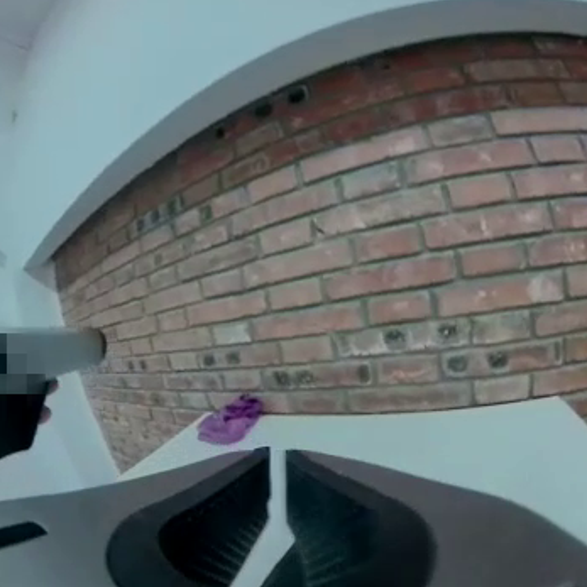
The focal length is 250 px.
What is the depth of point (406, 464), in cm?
33.2
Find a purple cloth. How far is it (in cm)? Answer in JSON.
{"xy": [229, 423], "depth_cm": 52.5}
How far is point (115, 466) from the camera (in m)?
1.118
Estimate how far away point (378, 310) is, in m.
0.440
